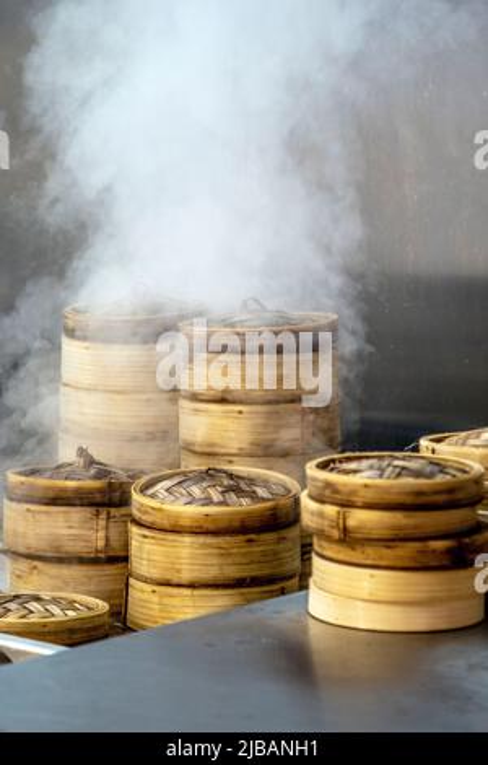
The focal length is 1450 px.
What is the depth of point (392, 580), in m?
3.31
